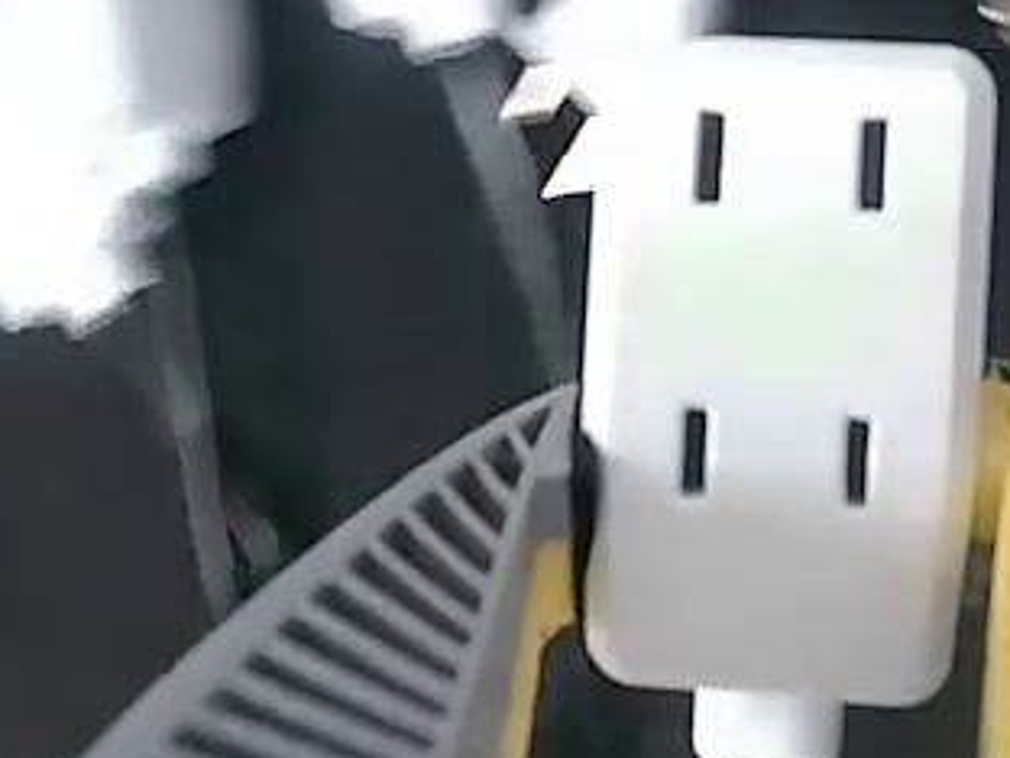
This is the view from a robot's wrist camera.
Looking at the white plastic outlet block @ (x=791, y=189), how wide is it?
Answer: About 3.1 cm
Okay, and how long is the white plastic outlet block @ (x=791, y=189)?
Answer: About 5.0 cm
